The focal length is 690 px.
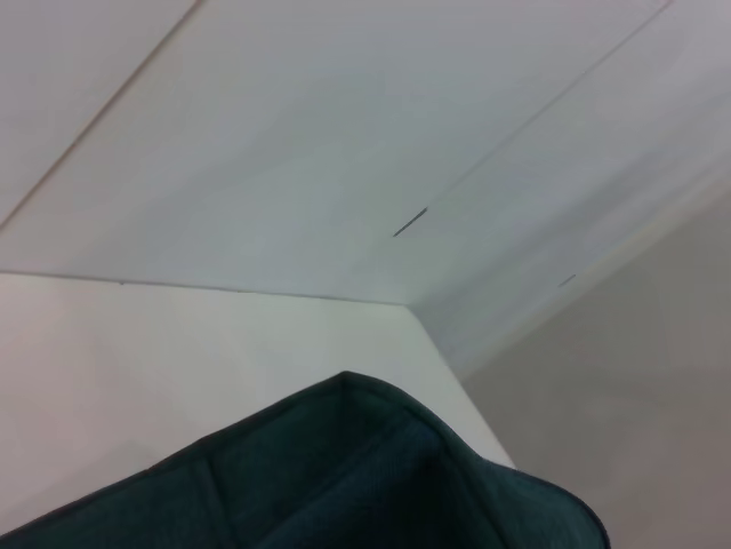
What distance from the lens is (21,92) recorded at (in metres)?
0.308

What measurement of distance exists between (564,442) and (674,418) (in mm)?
248

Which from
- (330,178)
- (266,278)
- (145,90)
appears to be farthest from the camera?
(266,278)

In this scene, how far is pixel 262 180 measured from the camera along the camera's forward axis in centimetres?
46.9

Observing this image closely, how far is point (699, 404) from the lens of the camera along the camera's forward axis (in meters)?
1.556

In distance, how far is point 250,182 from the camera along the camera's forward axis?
1.525 ft

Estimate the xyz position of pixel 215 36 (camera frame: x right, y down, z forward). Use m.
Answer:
(-0.070, -0.117, 0.341)

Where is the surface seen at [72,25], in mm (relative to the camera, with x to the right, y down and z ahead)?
(-120, -106, 294)

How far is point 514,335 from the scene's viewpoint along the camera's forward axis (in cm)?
160.7

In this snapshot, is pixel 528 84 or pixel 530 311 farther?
pixel 530 311

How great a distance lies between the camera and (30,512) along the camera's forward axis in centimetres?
33.0

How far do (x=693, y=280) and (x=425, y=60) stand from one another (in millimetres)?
1323

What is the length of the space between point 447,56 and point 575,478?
142.3cm

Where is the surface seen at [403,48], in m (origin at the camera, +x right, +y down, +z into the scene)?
(0.028, -0.141, 0.431)

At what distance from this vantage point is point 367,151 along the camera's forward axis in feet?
1.683

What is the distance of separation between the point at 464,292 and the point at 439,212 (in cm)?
34.4

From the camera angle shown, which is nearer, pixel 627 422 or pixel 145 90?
pixel 145 90

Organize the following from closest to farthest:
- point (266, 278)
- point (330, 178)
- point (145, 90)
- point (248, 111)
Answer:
point (145, 90)
point (248, 111)
point (330, 178)
point (266, 278)

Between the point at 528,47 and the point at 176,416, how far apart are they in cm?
35.8

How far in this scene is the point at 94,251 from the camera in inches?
17.23

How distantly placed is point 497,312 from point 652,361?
539 millimetres

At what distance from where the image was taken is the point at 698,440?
156.0 cm

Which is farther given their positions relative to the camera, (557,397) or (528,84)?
(557,397)
